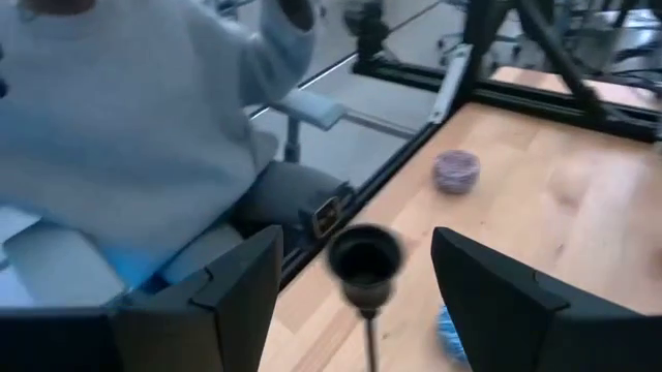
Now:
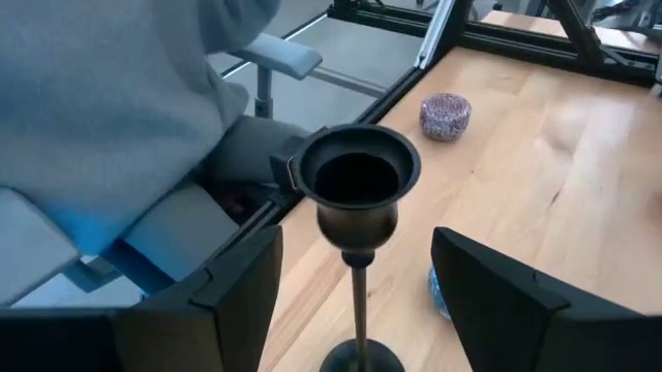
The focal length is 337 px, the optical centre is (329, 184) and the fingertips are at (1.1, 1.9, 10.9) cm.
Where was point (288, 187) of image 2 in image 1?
[312, 235]
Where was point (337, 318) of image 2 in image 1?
[353, 360]
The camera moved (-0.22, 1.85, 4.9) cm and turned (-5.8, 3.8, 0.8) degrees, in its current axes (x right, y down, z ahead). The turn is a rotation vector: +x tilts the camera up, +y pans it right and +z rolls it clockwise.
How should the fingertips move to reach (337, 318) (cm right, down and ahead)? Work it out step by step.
In image 1: (353, 360)
Lens distortion: small
With the camera's turn undone = (353, 360) rotated by (5.8, -3.8, -0.8) degrees = (332, 318)
Shift in x = 332 - 337 = -5 px, too small to triangulate
Depth by eye ≈ 28.7 cm
Right of the camera ≈ 0.7 cm
Down from the camera ≈ 11.6 cm
Offset = (right, down, depth) - fingertips = (0.7, 11.6, 28.7) - (1.1, 1.9, 10.9) = (-0.4, 9.7, 17.8) cm
Between the fingers? no
